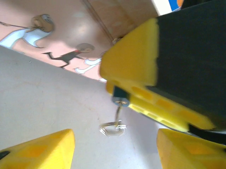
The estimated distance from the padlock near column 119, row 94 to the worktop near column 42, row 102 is 7.0 cm.
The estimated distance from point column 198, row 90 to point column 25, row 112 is 10.8 cm.
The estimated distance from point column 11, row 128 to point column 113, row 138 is 11.9 cm.
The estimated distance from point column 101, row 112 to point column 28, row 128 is 8.9 cm.
